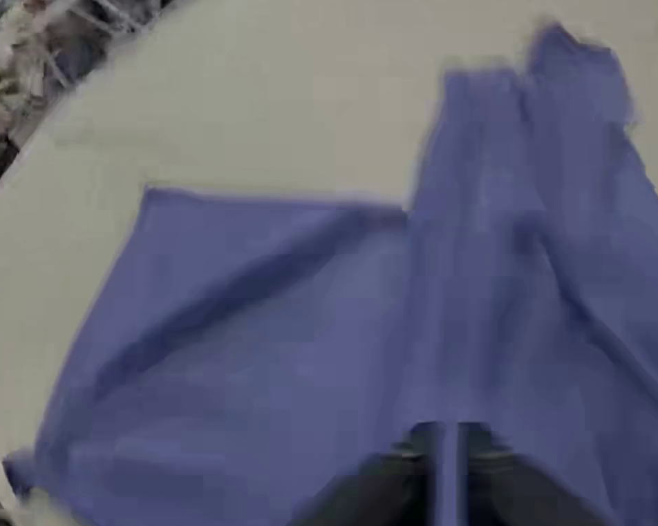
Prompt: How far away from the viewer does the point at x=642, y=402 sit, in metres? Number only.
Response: 0.172

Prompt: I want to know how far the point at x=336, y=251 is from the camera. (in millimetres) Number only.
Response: 319

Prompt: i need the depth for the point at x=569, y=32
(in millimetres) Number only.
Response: 401

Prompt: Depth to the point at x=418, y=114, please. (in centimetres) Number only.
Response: 38.4

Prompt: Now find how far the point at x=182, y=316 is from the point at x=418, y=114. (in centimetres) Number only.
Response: 30.3

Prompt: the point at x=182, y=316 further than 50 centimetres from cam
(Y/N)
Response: N.

